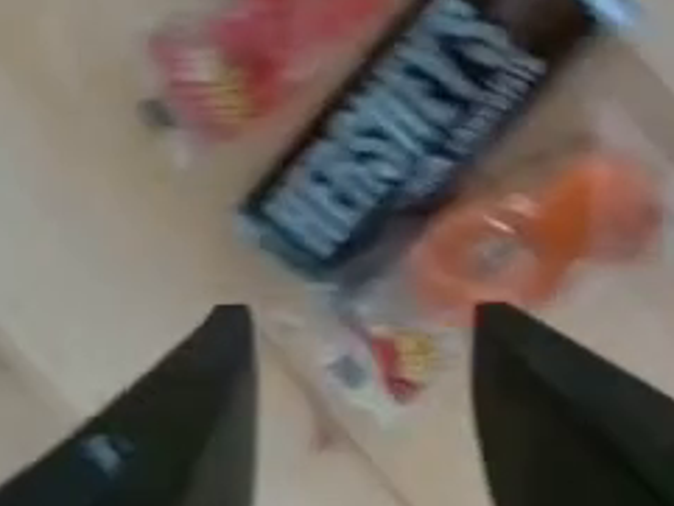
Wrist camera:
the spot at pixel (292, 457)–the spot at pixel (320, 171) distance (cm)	6.4
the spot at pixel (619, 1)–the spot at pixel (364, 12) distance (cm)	4.2
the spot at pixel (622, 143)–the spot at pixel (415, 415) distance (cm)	6.6
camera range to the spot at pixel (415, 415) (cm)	18.3
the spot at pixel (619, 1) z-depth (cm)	15.0
